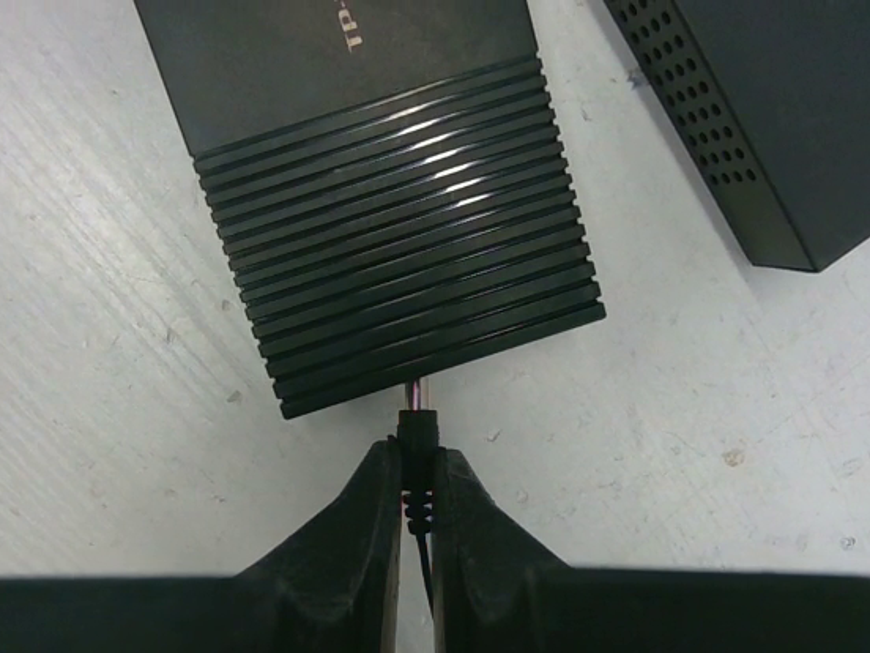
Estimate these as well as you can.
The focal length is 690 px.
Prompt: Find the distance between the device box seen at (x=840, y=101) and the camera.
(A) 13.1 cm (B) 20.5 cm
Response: A

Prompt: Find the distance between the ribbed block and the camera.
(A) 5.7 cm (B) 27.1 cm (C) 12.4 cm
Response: C

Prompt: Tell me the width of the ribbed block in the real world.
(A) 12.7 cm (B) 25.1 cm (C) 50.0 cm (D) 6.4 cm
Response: D

